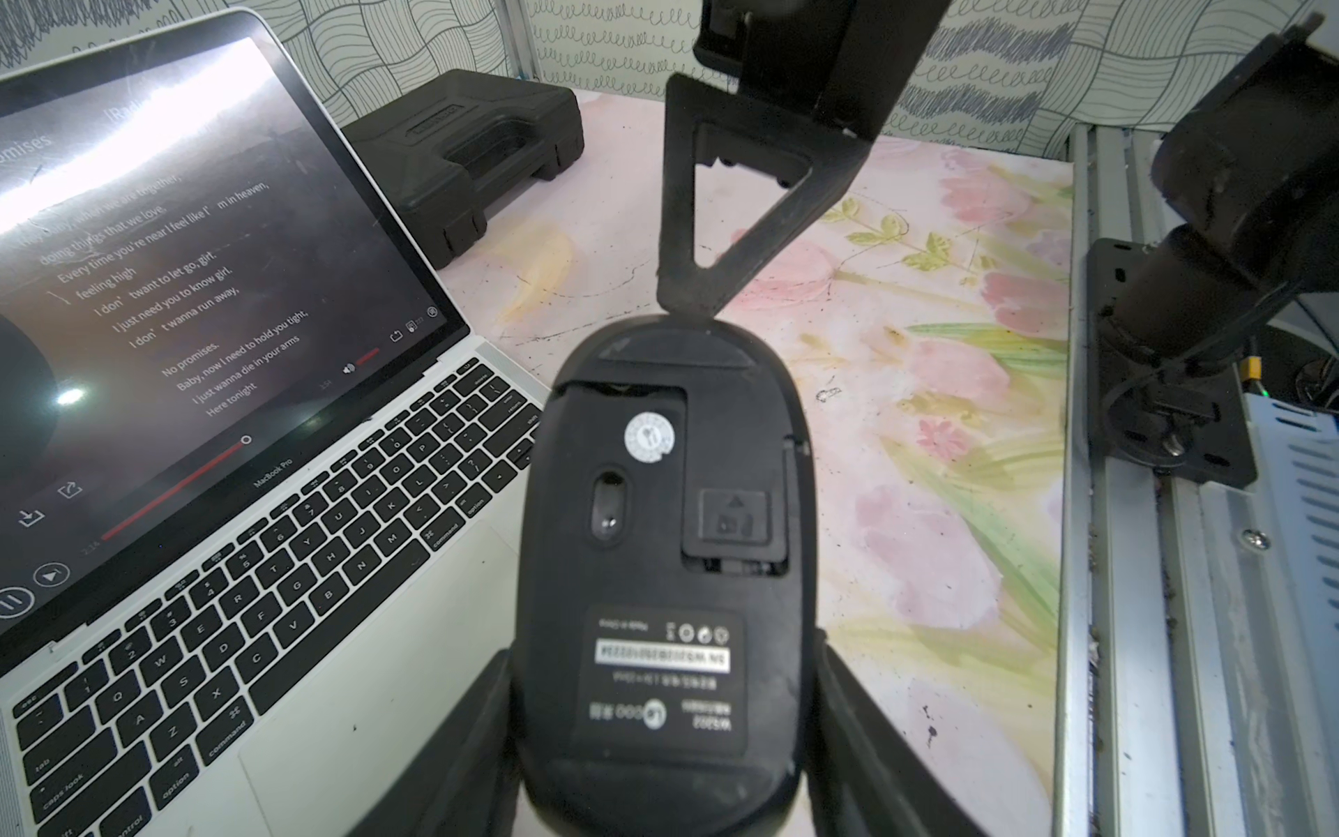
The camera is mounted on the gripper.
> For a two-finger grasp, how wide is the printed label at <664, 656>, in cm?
2.7cm.
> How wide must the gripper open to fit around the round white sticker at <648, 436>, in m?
0.010m.
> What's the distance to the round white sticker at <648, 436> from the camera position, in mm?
94mm.
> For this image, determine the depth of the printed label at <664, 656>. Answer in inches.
3.1in.
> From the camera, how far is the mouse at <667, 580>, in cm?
8.4cm.
